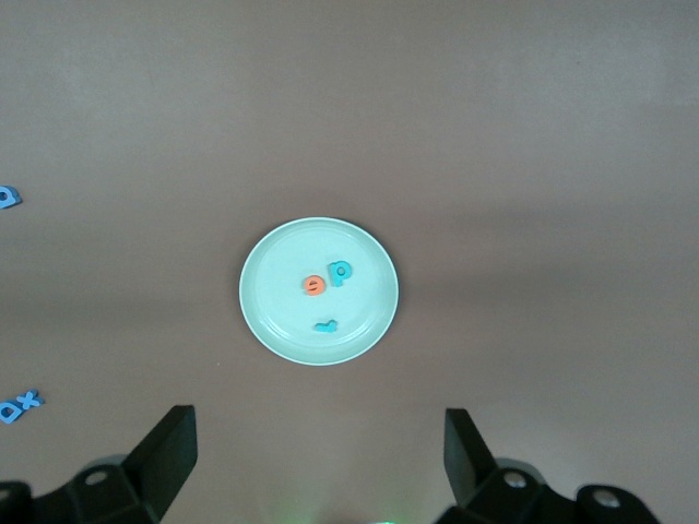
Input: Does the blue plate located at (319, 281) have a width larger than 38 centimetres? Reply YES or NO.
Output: NO
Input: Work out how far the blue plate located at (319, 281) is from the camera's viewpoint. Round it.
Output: Somewhere near 54 centimetres.
